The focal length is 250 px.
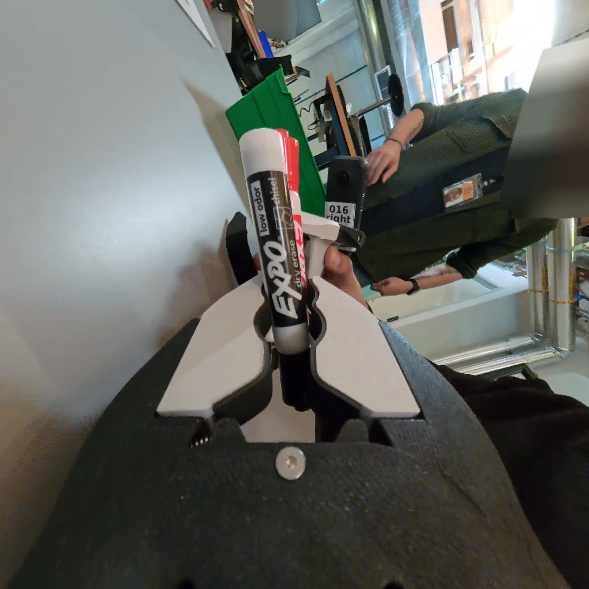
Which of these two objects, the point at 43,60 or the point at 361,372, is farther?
the point at 43,60

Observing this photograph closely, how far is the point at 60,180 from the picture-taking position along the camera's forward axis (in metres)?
0.100

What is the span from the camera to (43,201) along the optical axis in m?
0.091

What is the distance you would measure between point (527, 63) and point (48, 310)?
126.51 inches

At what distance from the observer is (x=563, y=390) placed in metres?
2.308

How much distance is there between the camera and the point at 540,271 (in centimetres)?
237.0

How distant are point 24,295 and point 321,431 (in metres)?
0.303

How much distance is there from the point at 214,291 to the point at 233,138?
0.312m

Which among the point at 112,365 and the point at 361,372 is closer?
the point at 361,372

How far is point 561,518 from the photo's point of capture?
207mm

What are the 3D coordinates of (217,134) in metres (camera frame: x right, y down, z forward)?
(-0.097, -0.203, 0.314)

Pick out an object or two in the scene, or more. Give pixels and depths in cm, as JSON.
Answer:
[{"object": "black marker", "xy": [276, 232], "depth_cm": 10.3}, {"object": "red marker", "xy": [294, 204], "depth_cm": 11.6}]

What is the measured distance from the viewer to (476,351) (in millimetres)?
2865

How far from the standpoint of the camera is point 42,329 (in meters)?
0.079

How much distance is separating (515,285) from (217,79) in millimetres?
3651

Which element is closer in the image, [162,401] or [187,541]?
[187,541]

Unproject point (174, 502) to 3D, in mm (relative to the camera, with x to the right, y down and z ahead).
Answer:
(-22, 38, 45)

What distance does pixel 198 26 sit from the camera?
402 mm
